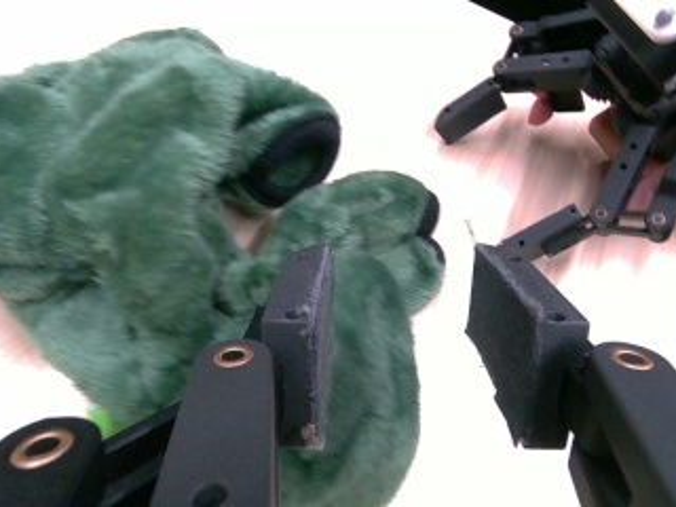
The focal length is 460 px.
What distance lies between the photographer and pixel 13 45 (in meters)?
0.26

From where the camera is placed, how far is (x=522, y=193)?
0.27m

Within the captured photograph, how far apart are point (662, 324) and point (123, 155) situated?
26.4cm

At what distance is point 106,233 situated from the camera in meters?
0.14

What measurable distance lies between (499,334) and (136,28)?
29.0 centimetres

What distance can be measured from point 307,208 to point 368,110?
0.12m

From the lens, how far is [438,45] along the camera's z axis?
33.1 cm

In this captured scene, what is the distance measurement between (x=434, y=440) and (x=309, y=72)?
0.22 meters

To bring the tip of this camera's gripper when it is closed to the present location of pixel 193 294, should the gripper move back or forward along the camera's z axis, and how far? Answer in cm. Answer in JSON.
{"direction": "forward", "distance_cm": 4.0}

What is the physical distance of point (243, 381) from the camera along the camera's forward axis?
65 millimetres

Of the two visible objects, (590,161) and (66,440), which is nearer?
(66,440)

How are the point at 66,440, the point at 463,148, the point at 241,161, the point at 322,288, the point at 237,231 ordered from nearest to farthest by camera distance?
the point at 66,440
the point at 322,288
the point at 241,161
the point at 237,231
the point at 463,148

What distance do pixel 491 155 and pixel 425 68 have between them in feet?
0.27

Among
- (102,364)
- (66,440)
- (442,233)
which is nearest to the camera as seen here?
(66,440)

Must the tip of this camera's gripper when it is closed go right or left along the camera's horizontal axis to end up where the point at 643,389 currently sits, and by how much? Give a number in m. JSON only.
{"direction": "right", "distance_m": 0.025}

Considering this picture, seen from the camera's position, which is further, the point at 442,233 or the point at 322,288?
the point at 442,233

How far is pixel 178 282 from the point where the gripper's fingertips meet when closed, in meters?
0.08

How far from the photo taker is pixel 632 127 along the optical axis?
0.21m

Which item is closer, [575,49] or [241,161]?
[241,161]

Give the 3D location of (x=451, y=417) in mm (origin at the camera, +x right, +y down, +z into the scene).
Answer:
(48, 69, 190)

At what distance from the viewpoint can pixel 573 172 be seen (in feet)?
0.94

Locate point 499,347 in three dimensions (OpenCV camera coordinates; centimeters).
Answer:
(3.2, 1.9, 9.0)

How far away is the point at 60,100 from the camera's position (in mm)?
149

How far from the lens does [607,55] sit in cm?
20.4

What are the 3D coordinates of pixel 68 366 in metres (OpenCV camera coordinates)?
(-0.086, 0.036, 0.151)

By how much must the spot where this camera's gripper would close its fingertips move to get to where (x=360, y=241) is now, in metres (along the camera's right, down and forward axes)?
(-0.007, -0.012, 0.074)

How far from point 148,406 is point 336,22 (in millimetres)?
283
